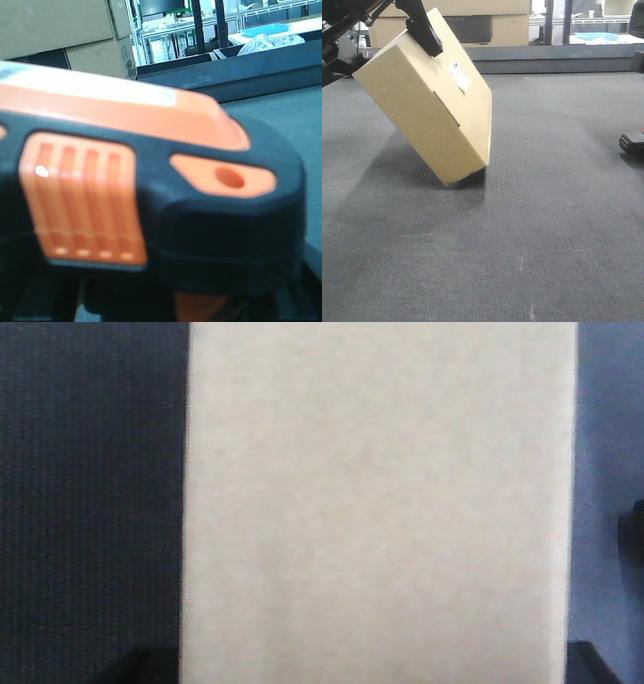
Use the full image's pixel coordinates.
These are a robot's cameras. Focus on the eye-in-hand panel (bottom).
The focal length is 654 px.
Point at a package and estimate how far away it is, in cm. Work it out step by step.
Position in the image: (374, 515)
Edge pixels: (183, 521), (570, 533)
Size in the image = √((570 - 183)² + (533 - 521)²) = 387 px
Actual size ≈ 4.3 cm
Depth = focal length · actual size / size in the image = 654 · 4.3 / 387 = 7.3 cm
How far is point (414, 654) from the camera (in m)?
0.069
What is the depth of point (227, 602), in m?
0.072
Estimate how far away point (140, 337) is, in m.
0.222
